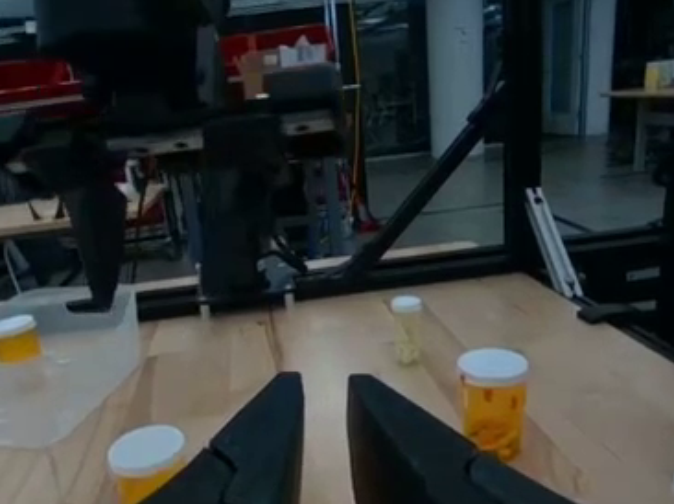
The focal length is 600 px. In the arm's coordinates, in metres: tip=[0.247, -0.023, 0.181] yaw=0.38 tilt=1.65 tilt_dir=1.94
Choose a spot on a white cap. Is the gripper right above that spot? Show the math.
White cap: at (148, 451)
Where the gripper would land: below the image
Offset right in the image ≈ -0.101 m
Offset up in the image ≈ 0.211 m
Image right, in the arm's axes = (cos(yaw), sin(yaw)) = (cos(0.38), sin(0.38)) = (0.929, 0.371)
Image up, in the arm's axes = (-sin(yaw), cos(yaw)) = (-0.371, 0.929)
Move = offset right × image right + offset up × image up = -0.101 × (0.929, 0.371) + 0.211 × (-0.371, 0.929) = (-0.172, 0.159) m
Target = tip + move = (0.247, -0.023) + (-0.172, 0.159) = (0.075, 0.136) m
Distance to move = √((-0.172)² + 0.159²) = 0.234 m
Lined up (within 0.02 m)? 0.234 ≥ 0.02, so no
